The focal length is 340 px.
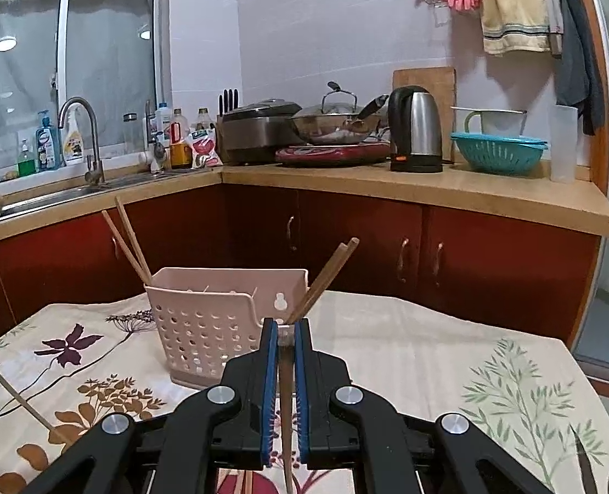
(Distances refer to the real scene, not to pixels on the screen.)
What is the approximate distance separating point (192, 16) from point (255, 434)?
1950 mm

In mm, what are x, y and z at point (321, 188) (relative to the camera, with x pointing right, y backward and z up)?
(42, -841, 148)

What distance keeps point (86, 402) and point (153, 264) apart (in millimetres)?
692

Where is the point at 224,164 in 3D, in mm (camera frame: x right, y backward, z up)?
(-326, -1337, 342)

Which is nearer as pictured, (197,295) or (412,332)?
(197,295)

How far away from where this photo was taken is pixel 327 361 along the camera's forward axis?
0.318ft

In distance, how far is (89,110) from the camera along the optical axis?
1.067 meters

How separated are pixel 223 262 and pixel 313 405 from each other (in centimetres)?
116.2

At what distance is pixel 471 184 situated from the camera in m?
0.669

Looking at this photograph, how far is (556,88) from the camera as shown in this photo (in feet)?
2.562

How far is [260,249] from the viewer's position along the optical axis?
1.093m

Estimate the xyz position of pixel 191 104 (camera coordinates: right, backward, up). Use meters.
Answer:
(-0.573, -1.556, 0.734)

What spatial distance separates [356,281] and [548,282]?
1.544 feet

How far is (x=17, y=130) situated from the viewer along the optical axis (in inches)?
41.43

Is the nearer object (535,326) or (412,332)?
(412,332)

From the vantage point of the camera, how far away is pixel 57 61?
1082 millimetres

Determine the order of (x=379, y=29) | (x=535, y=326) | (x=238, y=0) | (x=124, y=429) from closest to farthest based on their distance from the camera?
(x=124, y=429) → (x=535, y=326) → (x=379, y=29) → (x=238, y=0)

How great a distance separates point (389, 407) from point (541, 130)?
118.0cm

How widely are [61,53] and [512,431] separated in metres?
1.923

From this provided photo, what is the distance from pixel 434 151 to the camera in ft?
2.696

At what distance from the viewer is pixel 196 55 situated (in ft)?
4.950

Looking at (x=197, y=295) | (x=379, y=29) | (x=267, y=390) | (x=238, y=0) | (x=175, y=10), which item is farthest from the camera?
(x=238, y=0)

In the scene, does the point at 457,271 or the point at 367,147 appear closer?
the point at 457,271
